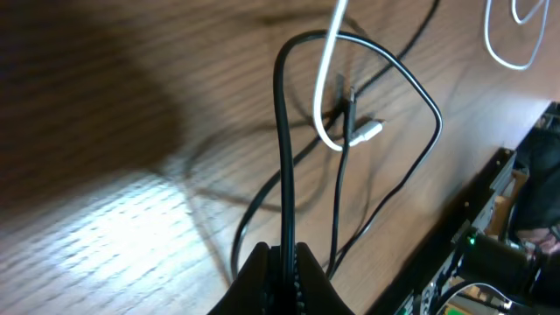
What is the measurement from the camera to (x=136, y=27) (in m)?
0.087

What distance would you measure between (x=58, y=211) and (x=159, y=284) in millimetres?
53

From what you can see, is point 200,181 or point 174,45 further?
point 200,181

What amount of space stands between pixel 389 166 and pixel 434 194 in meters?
0.128

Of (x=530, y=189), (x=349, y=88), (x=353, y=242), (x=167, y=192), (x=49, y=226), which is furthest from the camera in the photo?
(x=530, y=189)

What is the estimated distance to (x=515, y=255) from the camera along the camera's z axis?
0.323m

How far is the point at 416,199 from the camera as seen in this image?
0.284 meters

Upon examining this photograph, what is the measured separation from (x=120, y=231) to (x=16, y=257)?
28 mm

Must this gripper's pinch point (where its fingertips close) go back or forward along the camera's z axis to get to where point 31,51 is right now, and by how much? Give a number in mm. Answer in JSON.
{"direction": "back", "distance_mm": 22}

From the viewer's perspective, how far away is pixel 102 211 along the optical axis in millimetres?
98

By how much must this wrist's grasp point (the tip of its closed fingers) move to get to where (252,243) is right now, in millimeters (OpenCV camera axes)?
(-15, 12, 56)

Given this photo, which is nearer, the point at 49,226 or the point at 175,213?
the point at 49,226

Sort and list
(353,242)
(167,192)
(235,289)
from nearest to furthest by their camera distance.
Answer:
(235,289) < (167,192) < (353,242)

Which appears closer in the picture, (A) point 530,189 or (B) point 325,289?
(B) point 325,289

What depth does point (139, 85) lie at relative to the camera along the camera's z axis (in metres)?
0.093

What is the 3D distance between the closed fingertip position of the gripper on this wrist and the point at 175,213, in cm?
4.9

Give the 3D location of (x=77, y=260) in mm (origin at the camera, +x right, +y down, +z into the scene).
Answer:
(-71, 35, 97)

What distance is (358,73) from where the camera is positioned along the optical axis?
0.163 meters

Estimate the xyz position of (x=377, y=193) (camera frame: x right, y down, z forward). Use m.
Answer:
(0.076, 0.028, 0.226)

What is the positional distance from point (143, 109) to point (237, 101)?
37 millimetres

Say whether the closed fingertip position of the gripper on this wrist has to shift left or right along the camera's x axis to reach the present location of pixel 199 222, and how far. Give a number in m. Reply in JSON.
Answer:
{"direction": "left", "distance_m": 0.035}

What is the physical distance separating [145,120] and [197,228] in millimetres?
53

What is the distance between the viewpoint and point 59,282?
0.096 meters

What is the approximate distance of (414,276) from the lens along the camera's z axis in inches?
12.87

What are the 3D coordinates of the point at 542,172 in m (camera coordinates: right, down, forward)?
(1.368, 0.077, 1.476)

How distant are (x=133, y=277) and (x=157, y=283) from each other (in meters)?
0.012

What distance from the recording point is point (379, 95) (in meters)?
0.183
